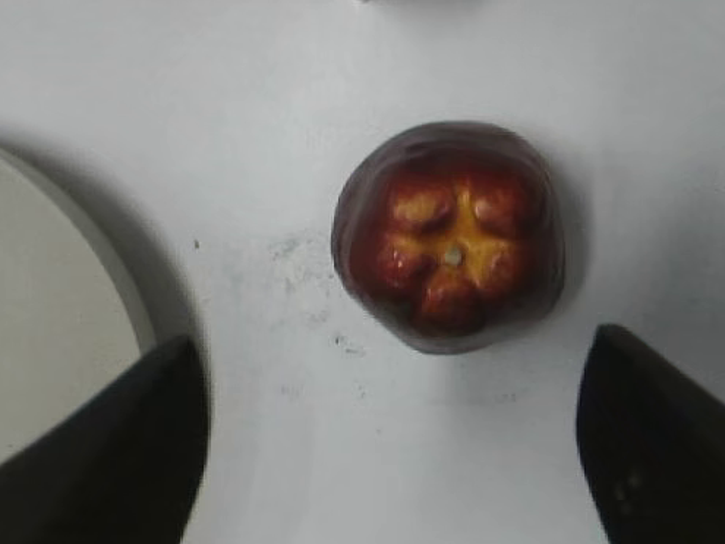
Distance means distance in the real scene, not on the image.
What's the straight distance from the spot at pixel (440, 433) over to the spot at pixel (22, 84)?
Approximately 19.9 cm.
How far into the scene is the spot at pixel (440, 433), counting from the camera?
The depth is 25.6 cm.
Which of the spot at pixel (486, 415) and the spot at pixel (179, 436) is at the greater distance from the camera?
The farther one is the spot at pixel (486, 415).
What's the camera depth reading for the spot at pixel (53, 106)?
The depth is 27.1 cm.
In the actual world, the spot at pixel (356, 401) is how far from the spot at pixel (179, 436)?
Around 15.5 cm.
If you measured straight from the spot at pixel (53, 106) to the spot at pixel (486, 415) with a ruler, what would you get?
Straight line: 19.4 cm.
Can you tell how far the spot at pixel (356, 401) is from the camera?
Around 26.1 cm.
Camera-to-spot at pixel (22, 84) range?
Somewhere near 27.3 cm.
